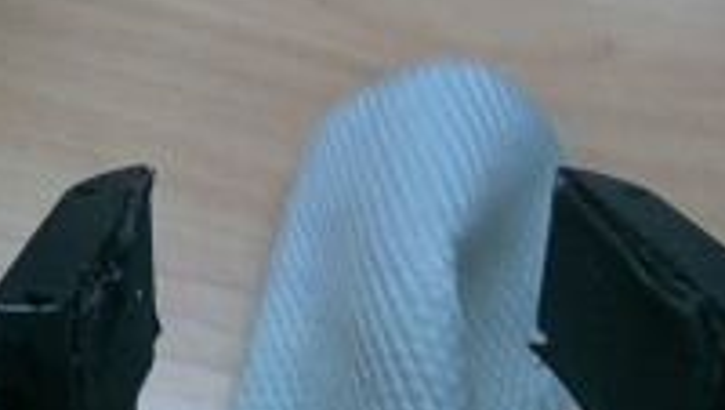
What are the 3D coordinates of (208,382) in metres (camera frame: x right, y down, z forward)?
(-0.033, 0.038, 0.167)

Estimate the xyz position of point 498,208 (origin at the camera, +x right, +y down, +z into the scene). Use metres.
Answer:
(0.028, 0.001, 0.172)

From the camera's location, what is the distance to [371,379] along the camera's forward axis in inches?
5.79

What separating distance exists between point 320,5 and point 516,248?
0.093 meters

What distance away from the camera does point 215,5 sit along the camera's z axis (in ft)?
0.721

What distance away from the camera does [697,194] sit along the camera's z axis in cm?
20.5

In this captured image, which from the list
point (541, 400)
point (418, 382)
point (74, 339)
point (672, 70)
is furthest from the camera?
point (672, 70)

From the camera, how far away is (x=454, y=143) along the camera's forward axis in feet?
0.562

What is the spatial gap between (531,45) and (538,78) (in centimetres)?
1.2

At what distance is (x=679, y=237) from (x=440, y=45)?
145 millimetres

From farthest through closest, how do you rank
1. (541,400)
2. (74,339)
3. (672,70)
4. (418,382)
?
(672,70) → (541,400) → (418,382) → (74,339)

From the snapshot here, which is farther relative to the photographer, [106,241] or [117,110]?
[117,110]

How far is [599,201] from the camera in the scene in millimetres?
93

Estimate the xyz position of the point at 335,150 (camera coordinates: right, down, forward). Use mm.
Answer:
(-7, -13, 188)

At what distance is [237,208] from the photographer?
7.41 inches

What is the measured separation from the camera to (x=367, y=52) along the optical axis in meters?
0.217

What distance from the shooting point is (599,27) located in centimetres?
23.1

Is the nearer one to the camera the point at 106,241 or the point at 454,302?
the point at 106,241

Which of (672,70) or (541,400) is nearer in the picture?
(541,400)

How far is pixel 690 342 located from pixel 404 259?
8.5 cm

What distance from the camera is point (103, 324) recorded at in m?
0.076

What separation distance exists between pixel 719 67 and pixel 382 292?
0.433 ft

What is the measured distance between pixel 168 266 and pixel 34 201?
38 mm
